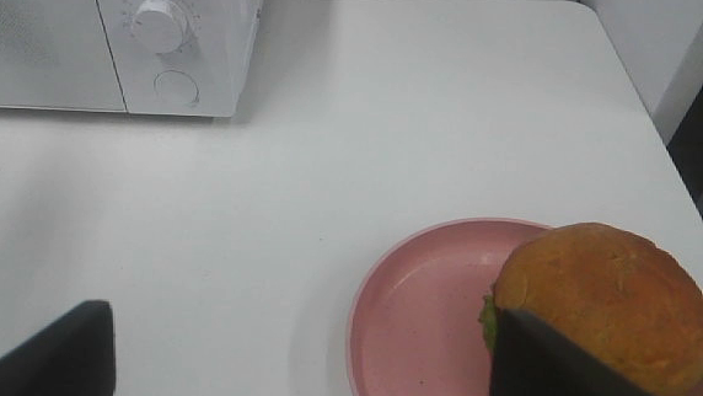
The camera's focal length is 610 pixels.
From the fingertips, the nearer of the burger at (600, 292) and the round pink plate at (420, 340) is the burger.
